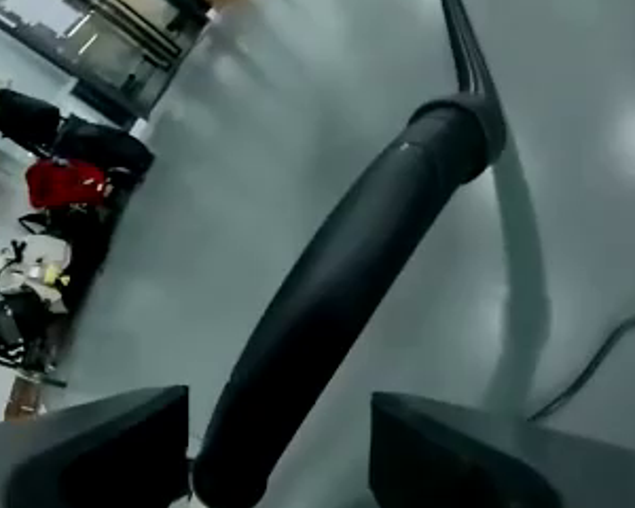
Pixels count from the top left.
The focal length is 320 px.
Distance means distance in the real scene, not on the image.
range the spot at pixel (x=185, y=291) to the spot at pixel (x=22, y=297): 38.1 inches
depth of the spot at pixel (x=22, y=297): 40.5 inches
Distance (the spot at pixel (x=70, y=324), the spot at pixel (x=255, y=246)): 52.9 inches
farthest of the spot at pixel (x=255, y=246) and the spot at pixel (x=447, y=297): The spot at pixel (x=255, y=246)
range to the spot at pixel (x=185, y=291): 29.3 inches
